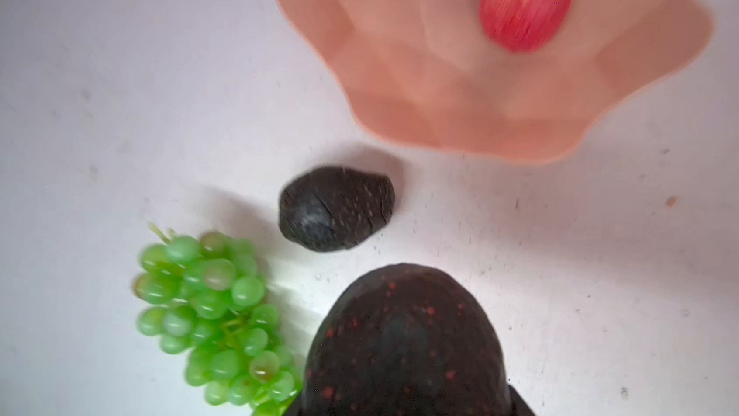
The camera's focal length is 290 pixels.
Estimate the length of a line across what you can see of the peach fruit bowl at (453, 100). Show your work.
Actual span ≈ 19.7 cm
Edges: (328, 68), (681, 68)
Span in pixels = 681 - 328 = 353 px
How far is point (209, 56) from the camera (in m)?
0.247
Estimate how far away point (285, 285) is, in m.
0.240
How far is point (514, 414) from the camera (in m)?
0.070
